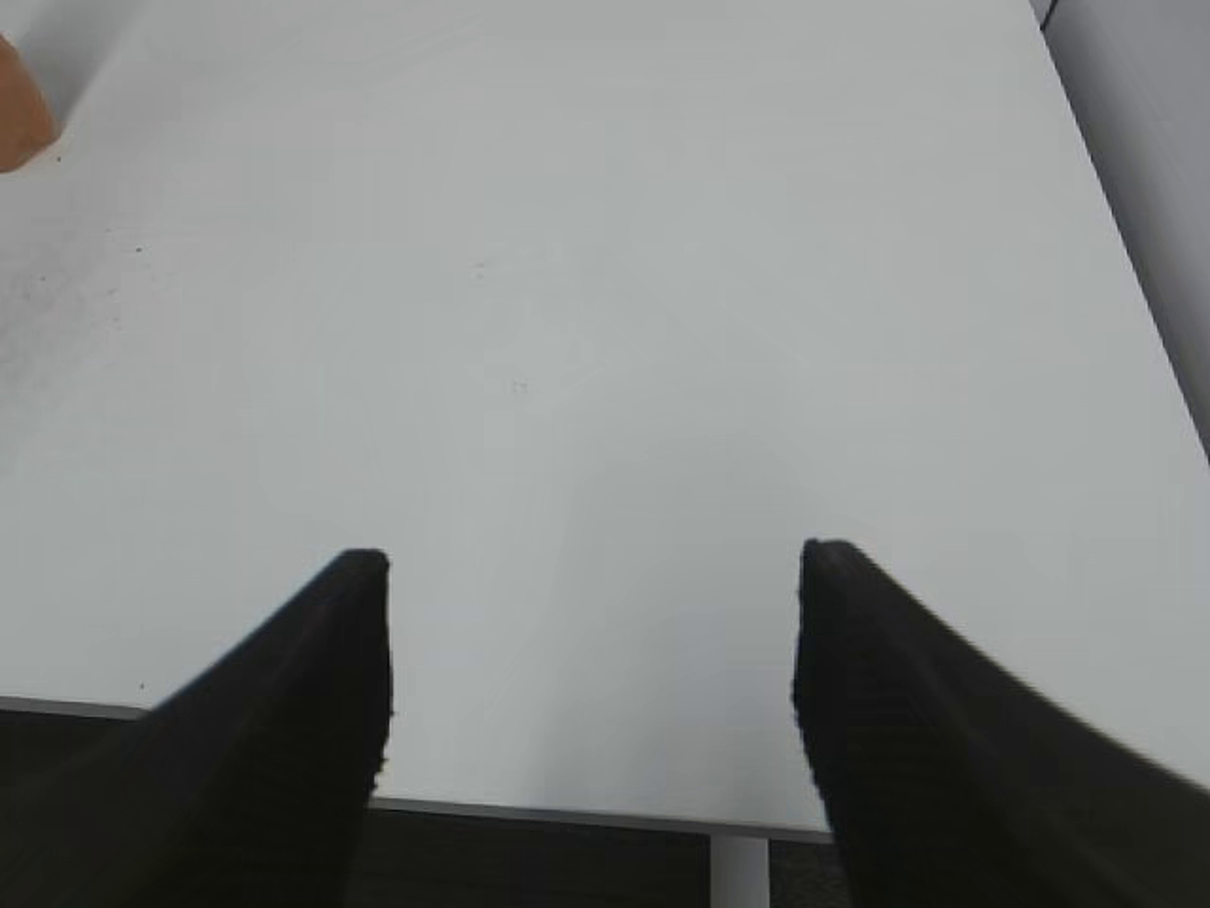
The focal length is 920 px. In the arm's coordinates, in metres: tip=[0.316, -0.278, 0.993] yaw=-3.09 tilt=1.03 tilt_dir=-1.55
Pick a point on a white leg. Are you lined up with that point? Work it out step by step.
White leg: at (738, 859)
Spot straight below the gripper: (564, 888)
Error right in the image ≈ 0.064 m
Error up in the image ≈ 0.013 m
Image right, in the arm's axes = (cos(yaw), sin(yaw)) = (cos(-3.09), sin(-3.09)) = (-0.999, -0.052)
Image up, in the arm's axes = (-sin(yaw), cos(yaw)) = (0.052, -0.999)
Move = error right × image right + error up × image up = 0.064 × (-0.999, -0.052) + 0.013 × (0.052, -0.999) = (-0.063, -0.016) m
Target = tip + move = (0.316, -0.278) + (-0.063, -0.016) = (0.253, -0.294) m
Length of the move = √((-0.063)² + (-0.016)²) = 0.065 m
Lined up (within 0.02 m)? 0.065 ≥ 0.02, so no
